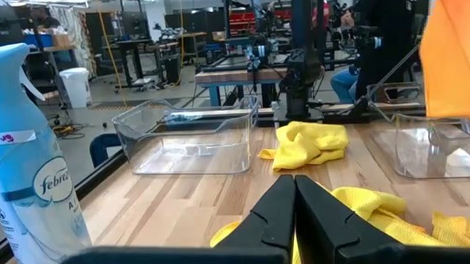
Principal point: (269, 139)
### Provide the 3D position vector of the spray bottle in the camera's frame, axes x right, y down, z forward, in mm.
(-202, 21, 238)

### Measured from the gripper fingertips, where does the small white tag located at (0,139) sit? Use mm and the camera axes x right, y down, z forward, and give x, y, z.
(-219, -19, 118)

